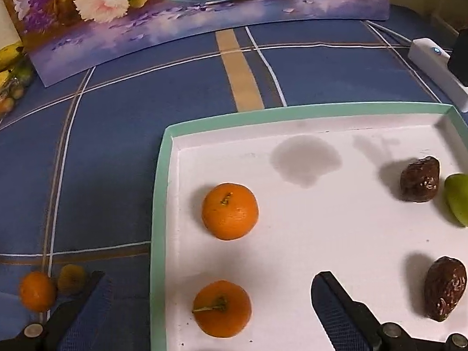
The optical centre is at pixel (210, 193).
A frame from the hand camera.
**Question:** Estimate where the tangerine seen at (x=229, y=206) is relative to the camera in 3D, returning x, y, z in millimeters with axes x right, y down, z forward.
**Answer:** (12, 4, 171)

